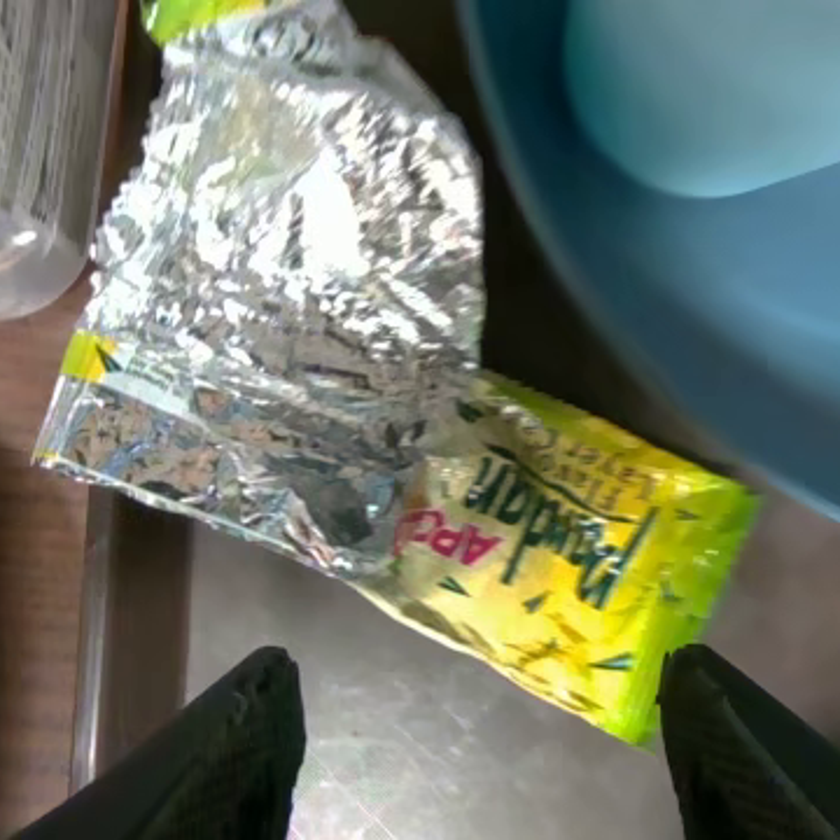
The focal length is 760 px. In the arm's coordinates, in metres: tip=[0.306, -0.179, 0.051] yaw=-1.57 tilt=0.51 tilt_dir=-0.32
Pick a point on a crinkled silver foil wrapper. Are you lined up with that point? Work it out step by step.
Crinkled silver foil wrapper: pixel (306, 327)
Spot straight below the gripper: (424, 609)
Offset right in the picture ≈ -0.022 m
Offset up in the picture ≈ 0.048 m
Picture right, in the arm's axes = (cos(yaw), sin(yaw)) = (cos(-1.57), sin(-1.57)) = (0.001, -1.000)
Picture up, in the arm's axes = (-sin(yaw), cos(yaw)) = (1.000, 0.001)
Move = offset right × picture right + offset up × picture up = -0.022 × (0.001, -1.000) + 0.048 × (1.000, 0.001) = (0.048, 0.022) m
New position = tip + move = (0.306, -0.179) + (0.048, 0.022) = (0.354, -0.157) m
Distance to move = √(0.048² + 0.022²) = 0.053 m
Lined up (within 0.02 m)? 0.053 ≥ 0.02, so no
